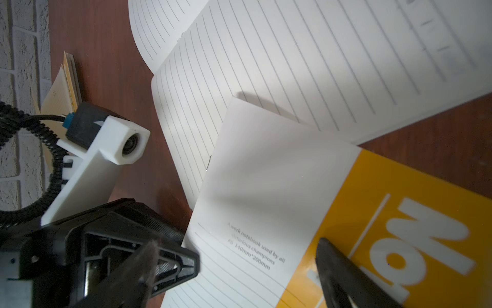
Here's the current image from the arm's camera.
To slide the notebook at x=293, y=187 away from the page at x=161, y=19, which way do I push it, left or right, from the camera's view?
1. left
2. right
2
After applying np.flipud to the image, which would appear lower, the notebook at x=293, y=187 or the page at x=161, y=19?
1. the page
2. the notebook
1
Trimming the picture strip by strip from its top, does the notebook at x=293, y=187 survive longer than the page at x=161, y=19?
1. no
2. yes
2
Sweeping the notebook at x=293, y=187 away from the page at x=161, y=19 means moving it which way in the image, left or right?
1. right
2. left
1
